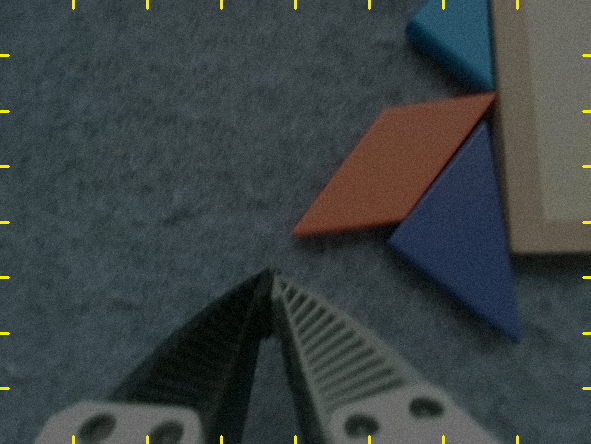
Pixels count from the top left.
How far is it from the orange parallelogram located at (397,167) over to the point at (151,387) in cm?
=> They're about 8.8 centimetres apart.
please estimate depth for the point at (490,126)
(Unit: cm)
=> 12.9 centimetres or so.
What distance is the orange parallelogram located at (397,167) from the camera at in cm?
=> I'd estimate 12.6 centimetres.
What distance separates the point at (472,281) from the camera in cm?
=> Around 12.1 centimetres.
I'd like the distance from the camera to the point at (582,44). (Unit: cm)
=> The camera is 12.9 centimetres from the point at (582,44).
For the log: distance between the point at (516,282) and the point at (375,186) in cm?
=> That's roughly 5.2 centimetres.
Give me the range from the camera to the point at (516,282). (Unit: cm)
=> Approximately 12.7 centimetres.
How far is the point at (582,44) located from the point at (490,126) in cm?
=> Straight line: 3.8 centimetres.
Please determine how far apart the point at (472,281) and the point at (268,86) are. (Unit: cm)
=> I'd say 9.0 centimetres.
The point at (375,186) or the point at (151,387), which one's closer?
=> Should be the point at (151,387).
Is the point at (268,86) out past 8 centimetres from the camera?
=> Yes
